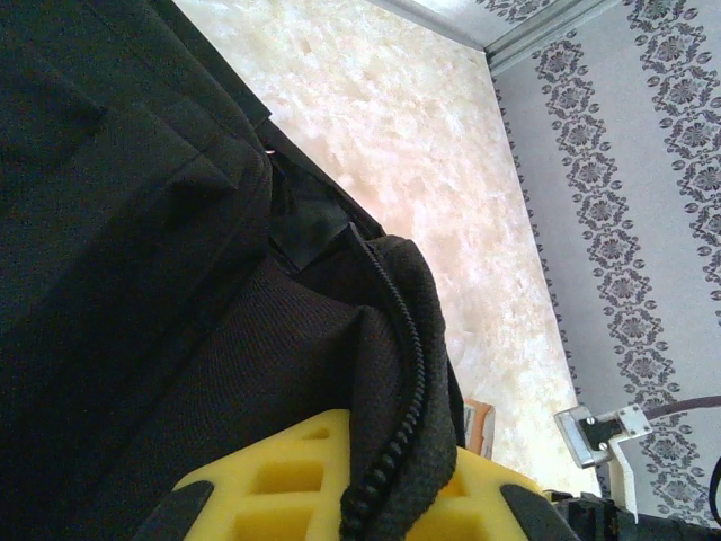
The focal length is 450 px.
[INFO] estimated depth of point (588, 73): 0.649 meters
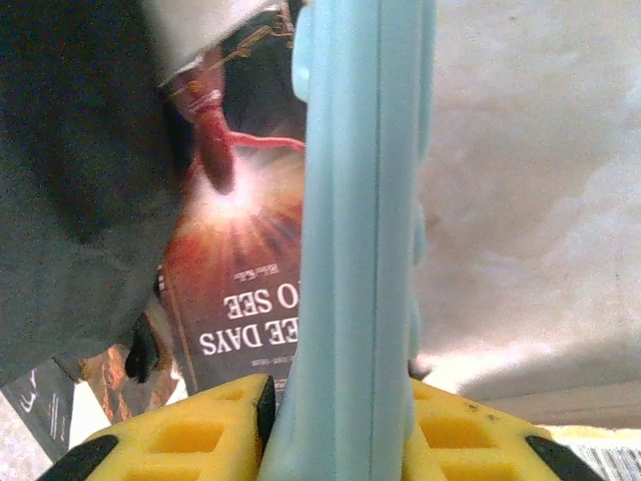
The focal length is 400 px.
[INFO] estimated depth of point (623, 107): 0.135 meters
